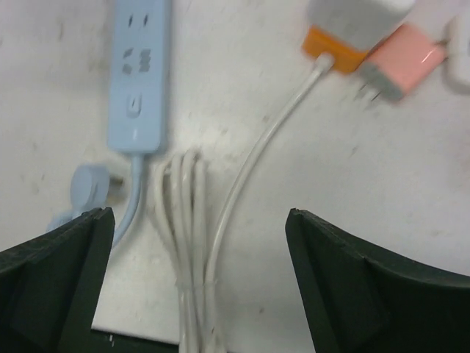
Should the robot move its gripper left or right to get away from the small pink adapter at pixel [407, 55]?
left

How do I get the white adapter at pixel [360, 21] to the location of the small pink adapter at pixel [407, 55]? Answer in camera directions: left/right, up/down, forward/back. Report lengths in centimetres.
right: 5.4 centimeters, down: 0.8 centimeters, forward: 3.5 centimeters

